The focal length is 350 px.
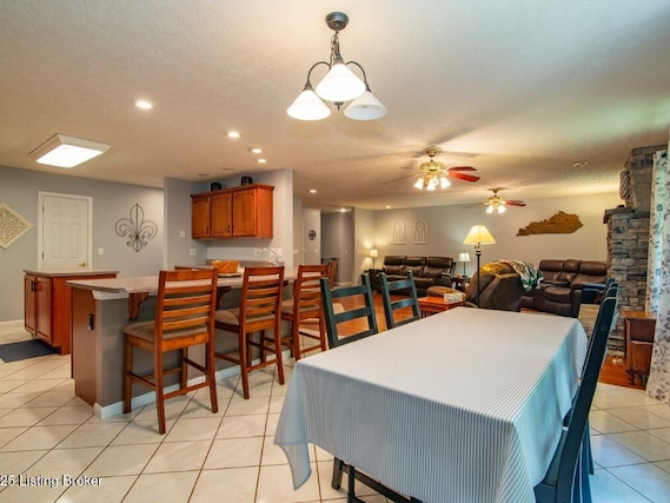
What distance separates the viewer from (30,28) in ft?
6.10

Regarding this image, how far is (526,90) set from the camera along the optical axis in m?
2.46

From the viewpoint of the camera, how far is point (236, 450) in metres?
2.04

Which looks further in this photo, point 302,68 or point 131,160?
point 131,160

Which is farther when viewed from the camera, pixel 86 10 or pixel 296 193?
pixel 296 193

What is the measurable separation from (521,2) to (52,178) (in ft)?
21.3

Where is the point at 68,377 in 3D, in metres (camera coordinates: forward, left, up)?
(3.21, 2.37, -1.13)

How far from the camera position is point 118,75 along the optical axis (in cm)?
234

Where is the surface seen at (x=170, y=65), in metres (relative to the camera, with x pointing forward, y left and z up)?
(2.20, 1.02, 1.15)

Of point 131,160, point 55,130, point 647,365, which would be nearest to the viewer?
point 647,365

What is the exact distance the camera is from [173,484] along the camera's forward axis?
5.75ft

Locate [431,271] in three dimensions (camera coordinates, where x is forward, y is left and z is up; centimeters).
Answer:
(856, -240, -50)

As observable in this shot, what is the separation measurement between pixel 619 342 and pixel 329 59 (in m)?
4.49

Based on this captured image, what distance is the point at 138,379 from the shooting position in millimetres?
2358

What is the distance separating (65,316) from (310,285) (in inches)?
109

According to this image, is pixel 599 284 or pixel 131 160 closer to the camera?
pixel 131 160

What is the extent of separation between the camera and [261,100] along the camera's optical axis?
2.70 m

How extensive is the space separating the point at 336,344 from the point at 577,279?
6737 mm

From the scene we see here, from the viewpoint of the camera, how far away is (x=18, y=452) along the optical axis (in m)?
2.04

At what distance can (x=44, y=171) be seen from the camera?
538 cm

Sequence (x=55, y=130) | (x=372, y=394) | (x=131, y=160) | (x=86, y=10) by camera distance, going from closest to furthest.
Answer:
(x=372, y=394) → (x=86, y=10) → (x=55, y=130) → (x=131, y=160)

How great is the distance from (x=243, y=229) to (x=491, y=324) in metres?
3.84

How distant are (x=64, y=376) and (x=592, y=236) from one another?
346 inches
